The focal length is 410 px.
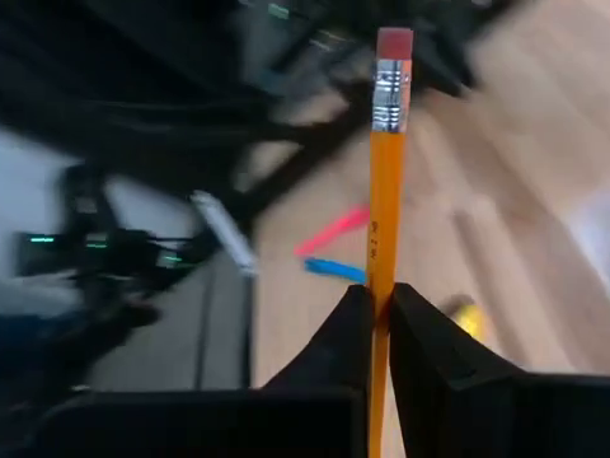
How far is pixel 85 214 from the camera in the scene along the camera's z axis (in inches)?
29.36

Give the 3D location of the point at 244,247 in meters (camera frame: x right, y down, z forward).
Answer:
(-0.096, 0.030, 0.677)

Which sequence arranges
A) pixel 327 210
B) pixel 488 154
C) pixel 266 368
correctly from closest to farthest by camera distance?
pixel 488 154, pixel 266 368, pixel 327 210

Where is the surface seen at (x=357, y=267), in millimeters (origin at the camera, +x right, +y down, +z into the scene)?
(63, 45, 480)

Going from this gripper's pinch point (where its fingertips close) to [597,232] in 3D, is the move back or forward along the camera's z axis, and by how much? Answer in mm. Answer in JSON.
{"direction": "forward", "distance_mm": 190}

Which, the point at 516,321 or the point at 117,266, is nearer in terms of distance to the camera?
the point at 516,321

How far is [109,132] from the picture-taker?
1.890 feet

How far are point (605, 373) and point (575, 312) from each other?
0.05 m

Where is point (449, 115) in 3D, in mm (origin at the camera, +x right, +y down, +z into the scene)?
(172, -136, 477)

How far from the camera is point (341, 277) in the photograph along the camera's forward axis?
49.5 centimetres

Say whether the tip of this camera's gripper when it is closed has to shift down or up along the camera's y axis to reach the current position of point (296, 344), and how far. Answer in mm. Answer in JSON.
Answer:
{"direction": "down", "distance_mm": 122}

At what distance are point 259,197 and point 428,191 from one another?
335 millimetres

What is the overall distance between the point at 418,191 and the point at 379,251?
38.6 centimetres

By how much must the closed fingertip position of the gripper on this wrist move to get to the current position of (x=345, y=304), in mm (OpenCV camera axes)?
(-10, -2, -19)

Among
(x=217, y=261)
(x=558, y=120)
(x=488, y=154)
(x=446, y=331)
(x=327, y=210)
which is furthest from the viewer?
(x=217, y=261)

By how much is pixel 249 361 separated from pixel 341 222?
0.22 m

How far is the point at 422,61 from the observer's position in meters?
0.34

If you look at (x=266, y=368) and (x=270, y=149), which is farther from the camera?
(x=270, y=149)

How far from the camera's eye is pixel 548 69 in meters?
0.40

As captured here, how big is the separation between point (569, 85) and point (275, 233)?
17.15 inches

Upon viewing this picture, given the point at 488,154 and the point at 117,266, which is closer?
the point at 488,154

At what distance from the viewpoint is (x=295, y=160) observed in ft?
2.24

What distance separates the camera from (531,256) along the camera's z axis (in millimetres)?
331

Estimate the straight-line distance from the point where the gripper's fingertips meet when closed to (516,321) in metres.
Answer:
0.26

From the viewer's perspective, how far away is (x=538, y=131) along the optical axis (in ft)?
1.24

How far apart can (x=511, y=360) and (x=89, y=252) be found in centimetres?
69.3

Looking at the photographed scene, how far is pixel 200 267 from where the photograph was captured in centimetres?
80.7
